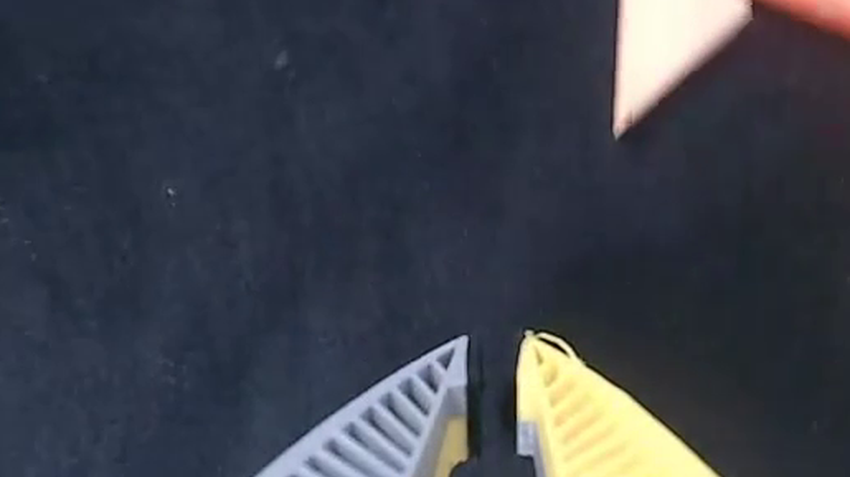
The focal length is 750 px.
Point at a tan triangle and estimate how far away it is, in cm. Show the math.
Pixel: (679, 7)
Opposite edges: (618, 3), (750, 9)
Size in the image = √((750 - 618)² + (9 - 3)²) = 132 px
Physical size ≈ 2.5 cm
Depth = focal length · physical size / size in the image = 750 · 2.5 / 132 = 14.2 cm
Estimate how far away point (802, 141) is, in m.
0.147
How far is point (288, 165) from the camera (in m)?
0.148
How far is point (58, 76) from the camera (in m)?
0.149
